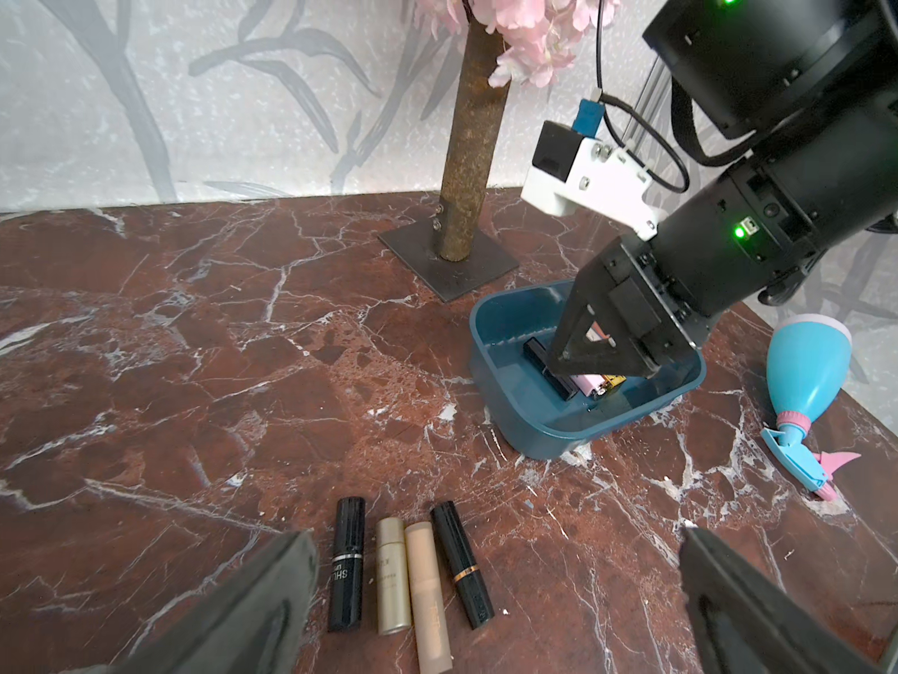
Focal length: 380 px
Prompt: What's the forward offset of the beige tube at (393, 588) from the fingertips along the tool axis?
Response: That'd be 9.0 centimeters.

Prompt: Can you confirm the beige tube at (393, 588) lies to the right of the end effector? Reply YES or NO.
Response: NO

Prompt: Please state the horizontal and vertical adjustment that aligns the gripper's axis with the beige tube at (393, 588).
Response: Shift 6.7 centimeters left and 16.5 centimeters down.

